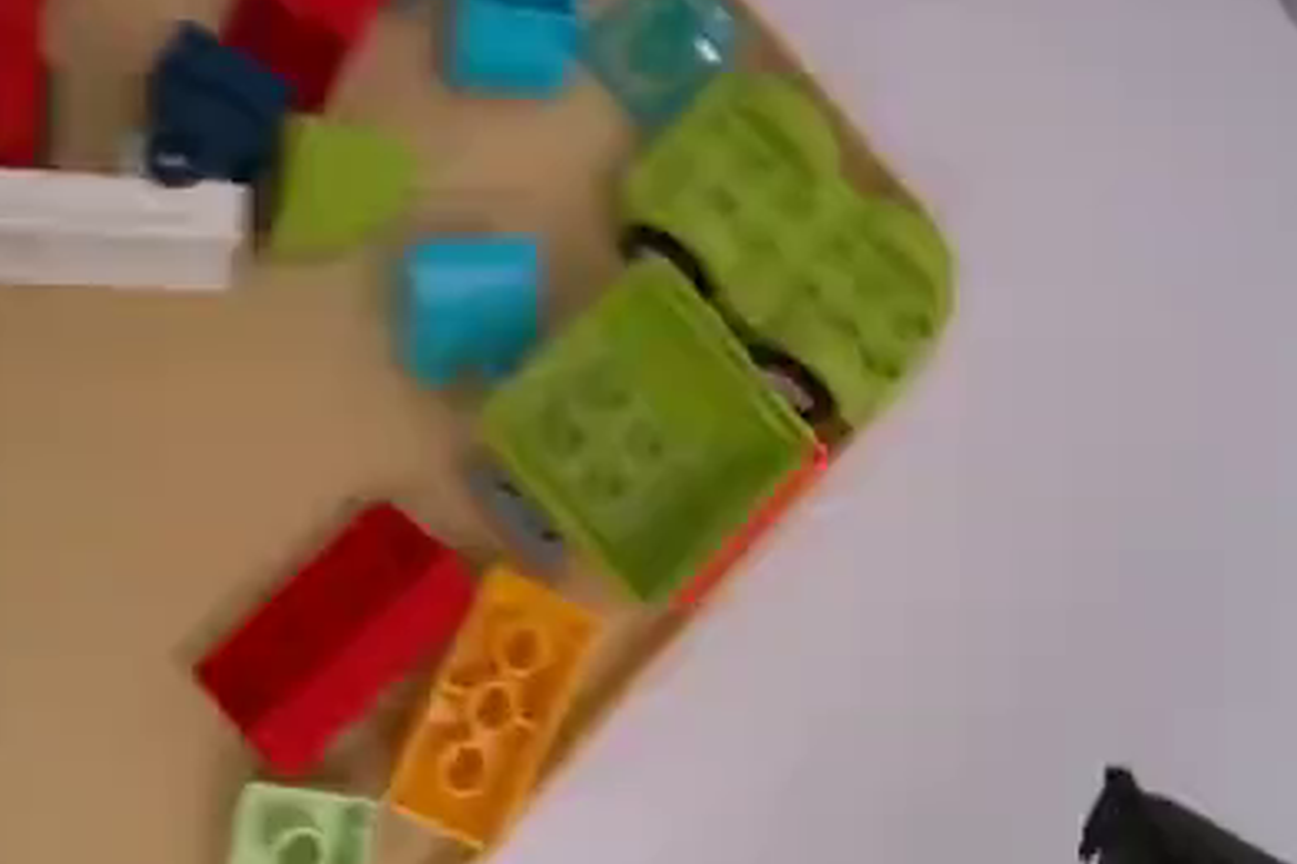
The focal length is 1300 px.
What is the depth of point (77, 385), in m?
0.322
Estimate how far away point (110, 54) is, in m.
0.331
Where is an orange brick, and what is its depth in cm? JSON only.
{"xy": [494, 706], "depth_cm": 32.2}
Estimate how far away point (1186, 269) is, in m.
0.413
